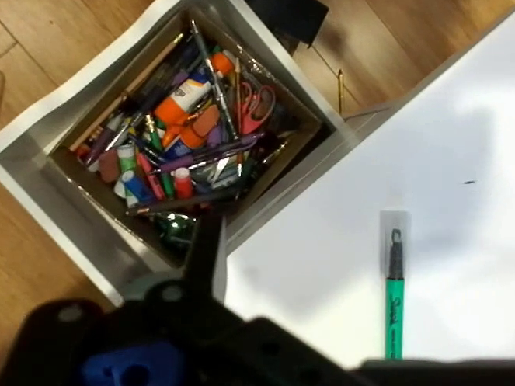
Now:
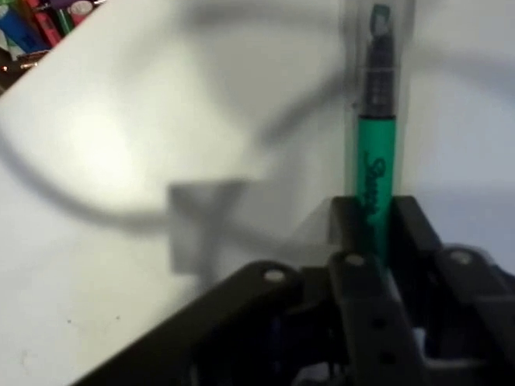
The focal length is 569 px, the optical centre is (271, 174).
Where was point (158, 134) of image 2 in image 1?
[281, 284]
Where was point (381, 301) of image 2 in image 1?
on the gripper
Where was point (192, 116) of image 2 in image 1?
[297, 276]
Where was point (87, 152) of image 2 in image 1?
[249, 292]
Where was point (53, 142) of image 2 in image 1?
[235, 287]
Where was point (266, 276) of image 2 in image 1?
on the gripper
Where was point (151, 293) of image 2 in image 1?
hidden
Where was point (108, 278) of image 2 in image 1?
hidden
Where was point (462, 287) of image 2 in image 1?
on the gripper
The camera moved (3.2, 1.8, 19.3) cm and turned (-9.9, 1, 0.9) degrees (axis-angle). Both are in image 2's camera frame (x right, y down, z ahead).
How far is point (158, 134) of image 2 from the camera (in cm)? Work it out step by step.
Match in image 1: (281, 284)
Lens distortion: small
With the camera's turn undone = (281, 284) rotated by (9.9, -1, -0.9) degrees = (272, 184)
Shift in x = 272 - 158 = 114 px
Pixels from centre = 272 - 271 = 1 px
Depth = (focal length * move right - pixels from centre * move ahead) / shift = (569 * 3.2 - 1 * 19.3) / 114 = (1820.8 - 19.3) / 114 = 1801.5 / 114 = 15.8 cm
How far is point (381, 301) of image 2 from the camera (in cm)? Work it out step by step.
Match in image 1: it moves with the camera, so can't triangulate
Estimated depth: about 10.4 cm
